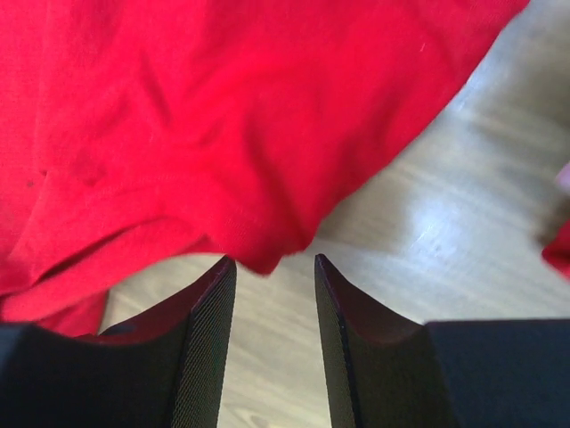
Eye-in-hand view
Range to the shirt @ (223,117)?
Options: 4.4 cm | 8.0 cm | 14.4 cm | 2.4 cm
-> 14.4 cm
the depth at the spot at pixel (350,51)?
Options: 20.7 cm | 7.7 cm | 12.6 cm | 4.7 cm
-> 12.6 cm
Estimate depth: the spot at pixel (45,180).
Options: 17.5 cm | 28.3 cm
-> 17.5 cm
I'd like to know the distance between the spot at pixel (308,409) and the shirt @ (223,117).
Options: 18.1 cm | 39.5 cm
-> 18.1 cm
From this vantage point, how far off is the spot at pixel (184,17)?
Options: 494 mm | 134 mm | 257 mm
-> 134 mm
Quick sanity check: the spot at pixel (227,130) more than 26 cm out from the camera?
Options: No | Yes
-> No
